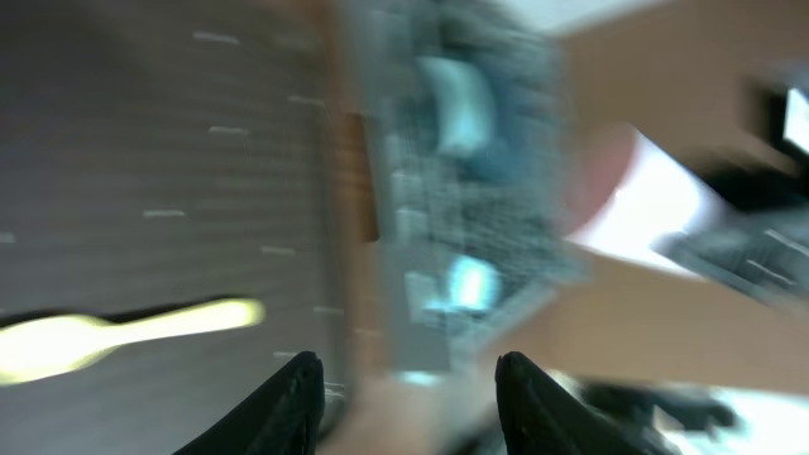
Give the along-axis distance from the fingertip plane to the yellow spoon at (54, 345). Roughly 0.110 metres.
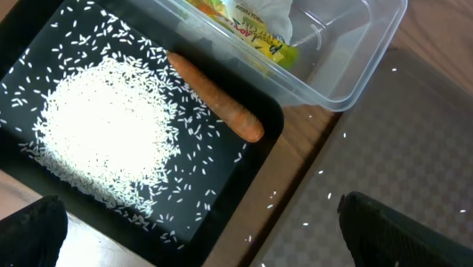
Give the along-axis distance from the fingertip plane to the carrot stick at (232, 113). Roughly 0.189 metres.
